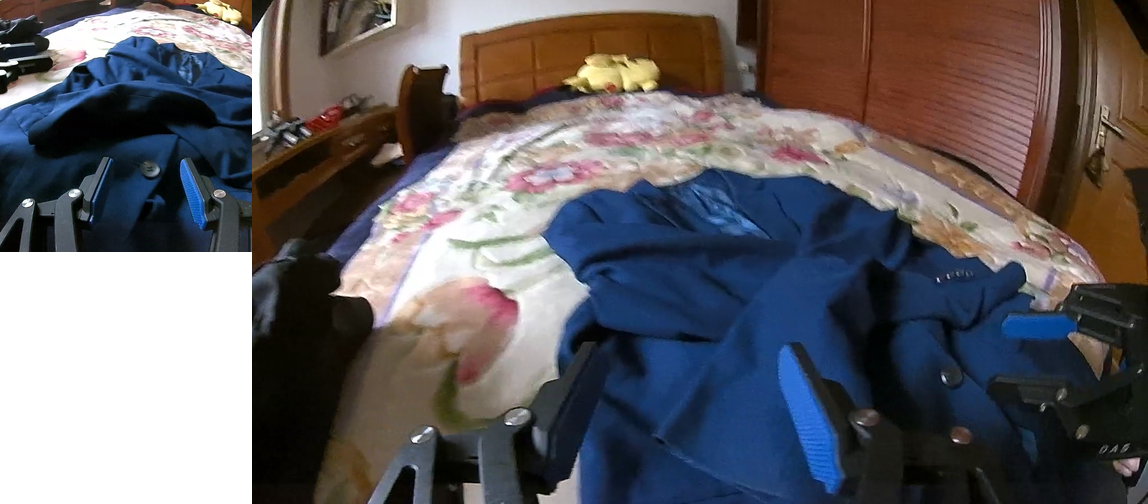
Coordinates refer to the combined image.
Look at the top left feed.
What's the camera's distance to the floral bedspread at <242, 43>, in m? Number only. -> 0.929
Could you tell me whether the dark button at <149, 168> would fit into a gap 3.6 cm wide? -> Yes.
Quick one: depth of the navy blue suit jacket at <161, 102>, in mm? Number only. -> 215
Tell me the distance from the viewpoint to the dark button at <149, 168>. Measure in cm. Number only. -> 16.1
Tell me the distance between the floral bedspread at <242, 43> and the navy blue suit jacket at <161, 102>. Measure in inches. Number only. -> 42.4
